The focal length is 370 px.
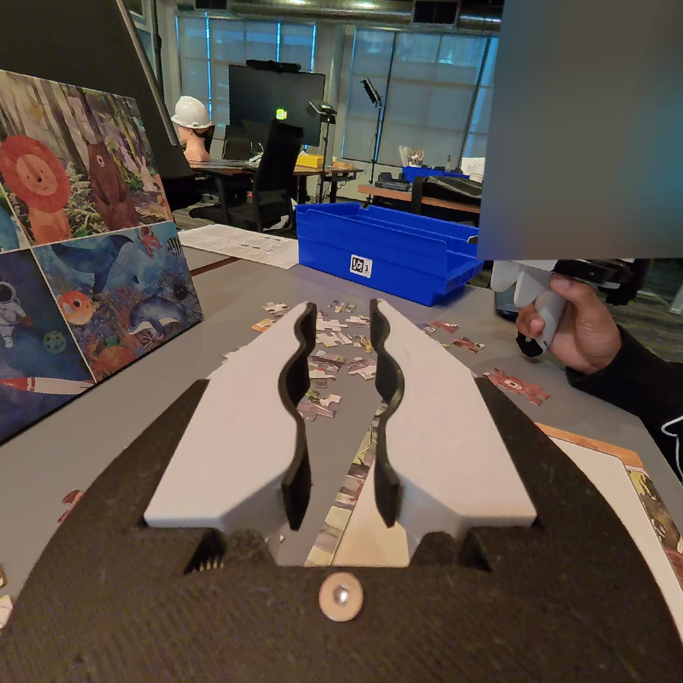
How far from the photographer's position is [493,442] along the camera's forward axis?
0.08 meters

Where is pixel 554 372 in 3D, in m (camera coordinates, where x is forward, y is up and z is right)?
(0.418, -0.037, 0.245)

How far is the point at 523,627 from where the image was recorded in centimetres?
4.7

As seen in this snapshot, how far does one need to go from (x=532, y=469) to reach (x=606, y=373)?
14.73 inches

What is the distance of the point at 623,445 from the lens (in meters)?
0.32

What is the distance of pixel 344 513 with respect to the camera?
0.22 m

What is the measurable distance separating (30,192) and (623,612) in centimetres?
36.1

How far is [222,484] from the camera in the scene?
0.227 ft

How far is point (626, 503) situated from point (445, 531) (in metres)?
0.28

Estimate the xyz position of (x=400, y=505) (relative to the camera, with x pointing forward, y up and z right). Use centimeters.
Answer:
(7.2, -3.2, 1.2)

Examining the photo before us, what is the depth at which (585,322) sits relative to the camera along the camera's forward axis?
0.36 metres

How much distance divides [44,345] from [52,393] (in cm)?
3.5

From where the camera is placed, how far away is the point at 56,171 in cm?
28.1

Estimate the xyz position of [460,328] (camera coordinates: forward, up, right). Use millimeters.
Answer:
(505, 16, 165)

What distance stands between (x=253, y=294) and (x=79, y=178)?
251 millimetres

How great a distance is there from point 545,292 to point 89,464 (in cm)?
41.9

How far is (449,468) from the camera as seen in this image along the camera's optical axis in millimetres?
72

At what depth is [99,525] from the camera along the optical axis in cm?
6.3
